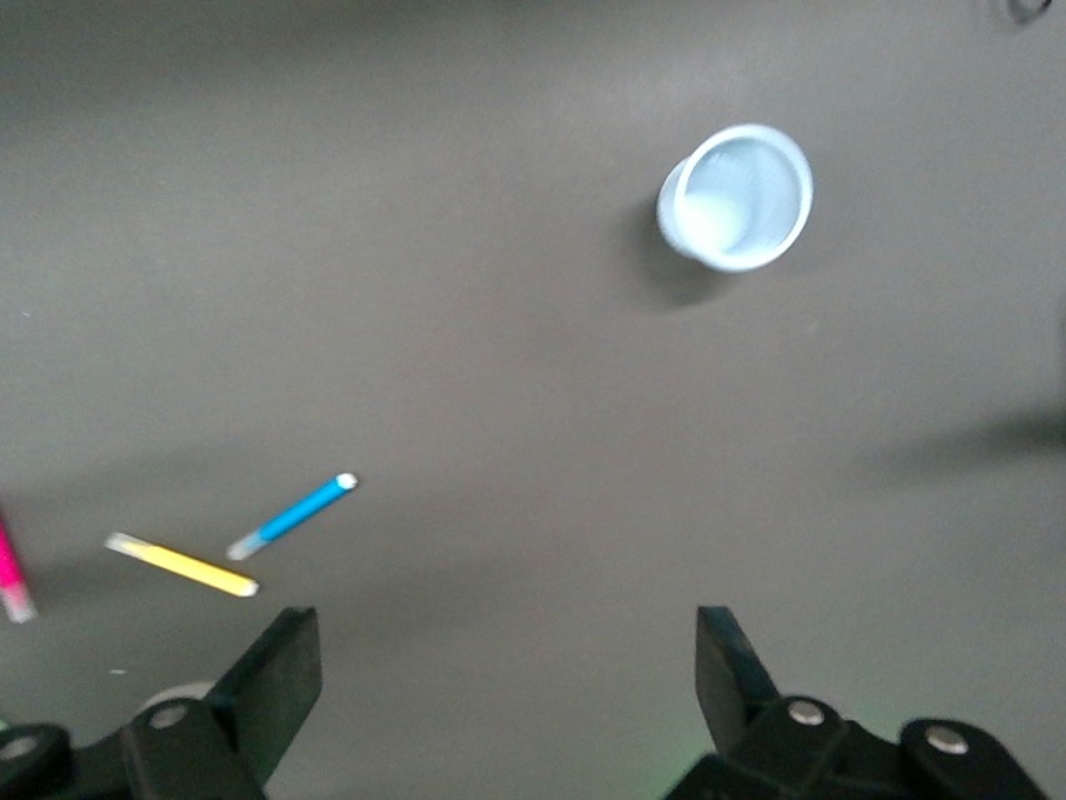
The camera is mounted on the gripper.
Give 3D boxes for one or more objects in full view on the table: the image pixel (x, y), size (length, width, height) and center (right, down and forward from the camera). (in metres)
1. white plastic cup: [738, 202]; [0.093, 0.092, 0.102]; [0.138, -0.144, 0.473] m

